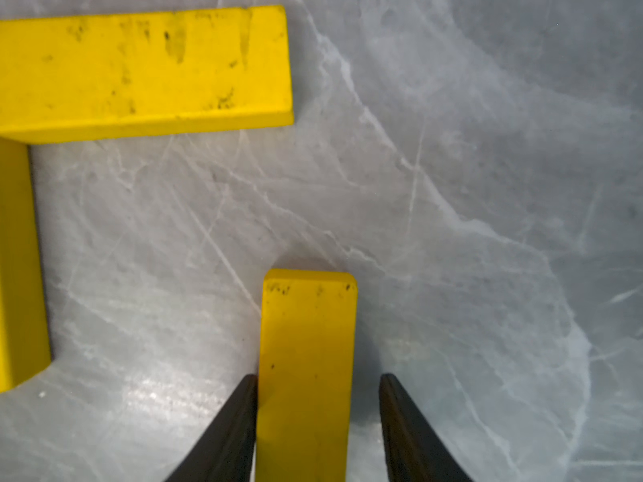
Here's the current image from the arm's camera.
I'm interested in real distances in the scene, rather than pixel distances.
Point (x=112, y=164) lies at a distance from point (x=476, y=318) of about 14.1 cm.
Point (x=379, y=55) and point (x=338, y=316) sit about 8.6 cm from each other.
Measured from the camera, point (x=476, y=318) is 10.4 cm away.
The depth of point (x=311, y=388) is 8.5 cm.
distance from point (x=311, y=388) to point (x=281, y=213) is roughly 5.4 cm
